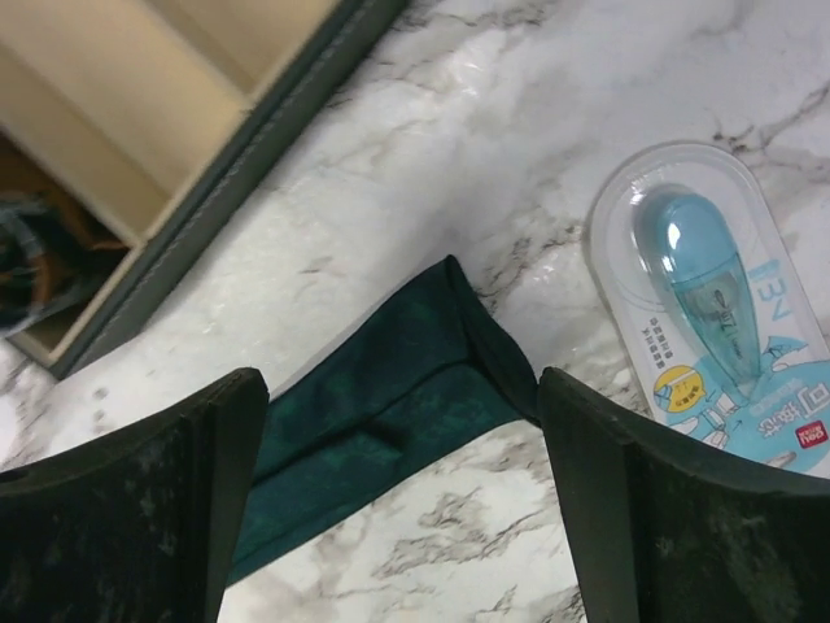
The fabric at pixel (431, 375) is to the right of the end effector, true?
Yes

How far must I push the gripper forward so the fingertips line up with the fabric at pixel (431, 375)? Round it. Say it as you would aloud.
Five centimetres

